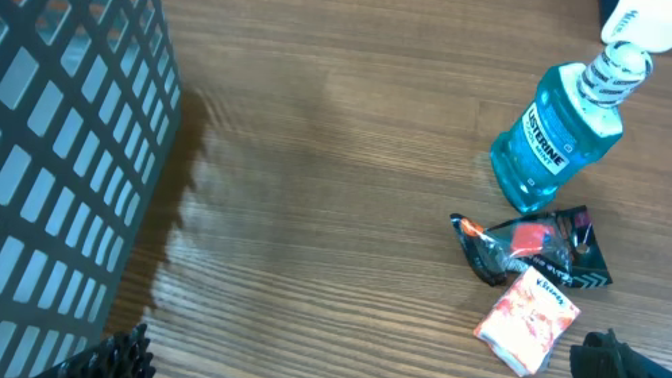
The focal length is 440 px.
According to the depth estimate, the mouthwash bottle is 31.6 cm from the camera.
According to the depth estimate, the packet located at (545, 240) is 38.1 cm from the camera.
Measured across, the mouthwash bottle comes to 6.8 cm.
